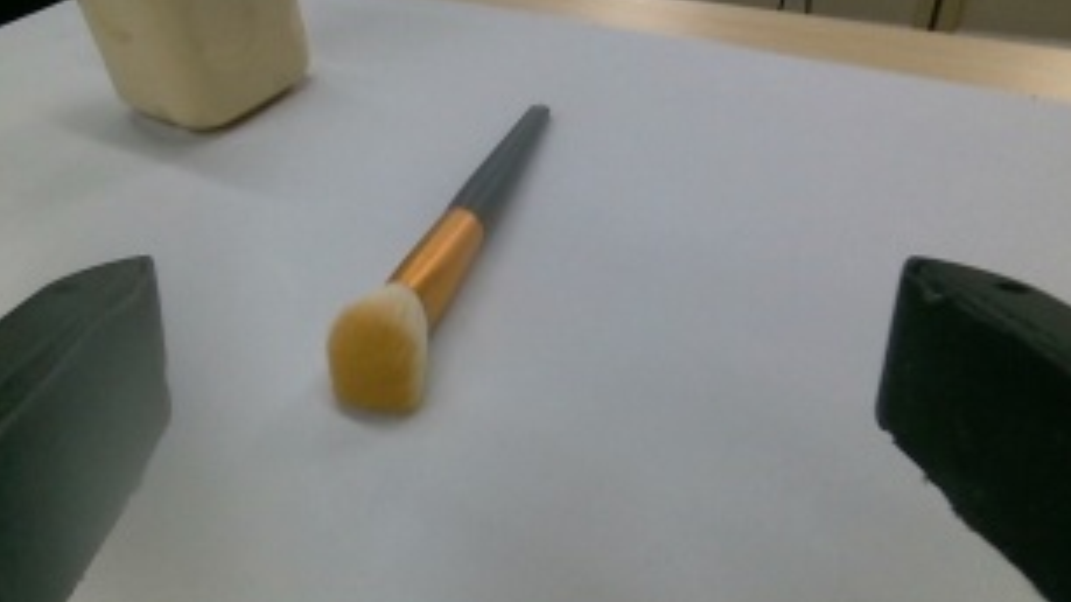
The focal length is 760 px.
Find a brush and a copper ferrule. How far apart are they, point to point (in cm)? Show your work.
Brush: pixel (386, 323), depth ≈ 20.8 cm
Copper ferrule: pixel (432, 271), depth ≈ 23.7 cm
Difference across the image ≈ 1.7 cm
Depth difference = 23.7 − 20.8 = 2.9 cm
Total distance = √(difference across the image² + depth difference²) = √(1.7² + 2.9²) = 3.4 cm
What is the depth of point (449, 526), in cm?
18.5
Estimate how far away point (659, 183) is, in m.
0.289
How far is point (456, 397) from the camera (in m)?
0.217
